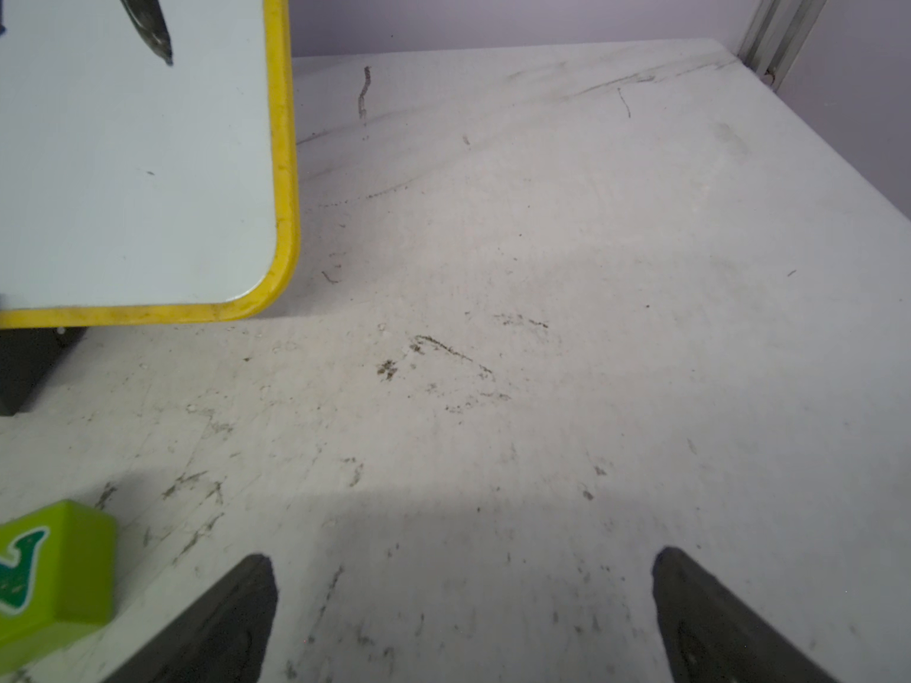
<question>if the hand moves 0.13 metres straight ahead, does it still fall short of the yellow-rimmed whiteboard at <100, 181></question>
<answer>No.</answer>
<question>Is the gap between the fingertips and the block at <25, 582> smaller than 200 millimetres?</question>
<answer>Yes.</answer>
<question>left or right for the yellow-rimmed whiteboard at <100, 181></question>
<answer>Left, I think.</answer>
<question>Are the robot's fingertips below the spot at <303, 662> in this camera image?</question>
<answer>No.</answer>
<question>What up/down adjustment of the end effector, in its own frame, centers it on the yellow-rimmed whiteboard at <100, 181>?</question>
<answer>Move 0.076 metres up.</answer>
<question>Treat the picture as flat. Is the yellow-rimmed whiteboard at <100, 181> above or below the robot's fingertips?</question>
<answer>The yellow-rimmed whiteboard at <100, 181> appears above the robot's fingertips in the picture.</answer>
